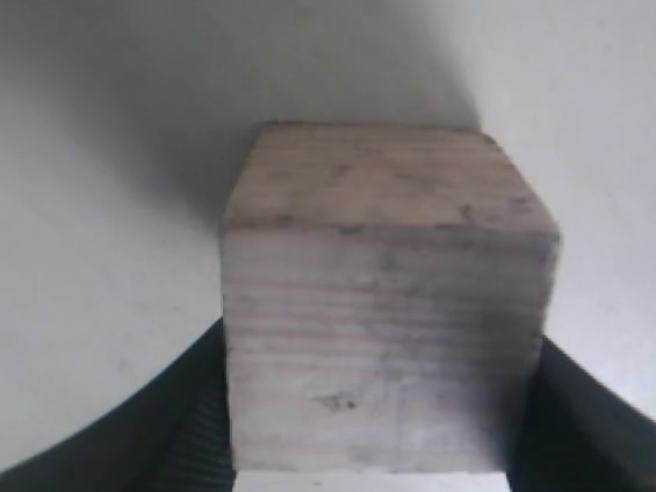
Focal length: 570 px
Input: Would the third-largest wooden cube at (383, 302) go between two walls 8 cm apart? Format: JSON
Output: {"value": true}
